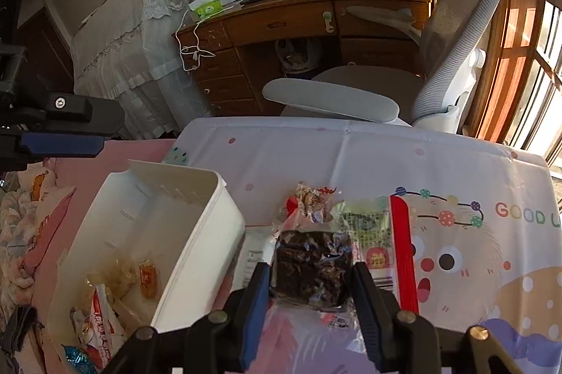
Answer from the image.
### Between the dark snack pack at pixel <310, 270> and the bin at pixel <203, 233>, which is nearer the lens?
the dark snack pack

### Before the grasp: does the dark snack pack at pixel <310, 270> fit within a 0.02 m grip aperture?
nope

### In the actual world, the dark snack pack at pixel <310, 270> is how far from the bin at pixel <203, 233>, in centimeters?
14.2 cm

